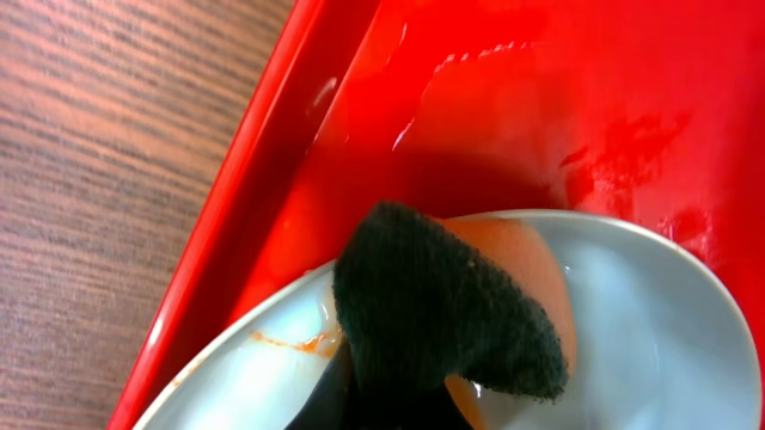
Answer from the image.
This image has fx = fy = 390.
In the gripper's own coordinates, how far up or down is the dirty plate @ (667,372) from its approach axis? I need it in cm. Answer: 2.4 down
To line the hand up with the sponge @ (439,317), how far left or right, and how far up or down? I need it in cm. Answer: 1.1 to the right; 2.6 up
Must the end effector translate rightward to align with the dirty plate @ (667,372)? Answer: Yes
